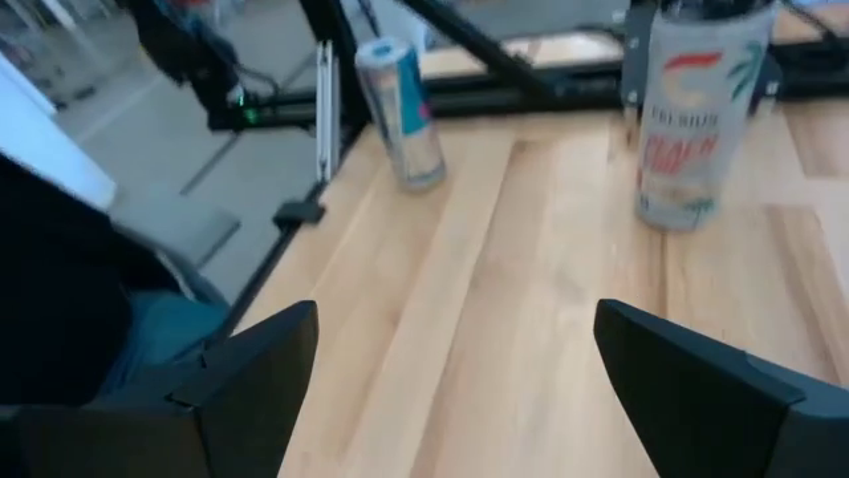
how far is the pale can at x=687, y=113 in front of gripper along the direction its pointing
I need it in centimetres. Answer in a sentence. Moving straight along its axis, the tool tip reaches the level of the pale can at x=687, y=113 after 16.5 centimetres.
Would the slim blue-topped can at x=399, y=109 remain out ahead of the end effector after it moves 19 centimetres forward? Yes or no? Yes
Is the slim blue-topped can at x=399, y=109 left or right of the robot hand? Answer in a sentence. Horizontally, the slim blue-topped can at x=399, y=109 is offset from the gripper to the left.
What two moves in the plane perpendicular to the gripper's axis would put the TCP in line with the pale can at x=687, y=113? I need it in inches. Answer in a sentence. The sideways and vertical offset from the gripper's axis to the pale can at x=687, y=113 is 5.7 inches to the right and 1.5 inches up.
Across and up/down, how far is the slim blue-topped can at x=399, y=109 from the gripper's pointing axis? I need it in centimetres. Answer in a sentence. The in-plane displacement from the gripper axis to the slim blue-topped can at x=399, y=109 amounts to 2.8 centimetres to the left and 3.2 centimetres up.
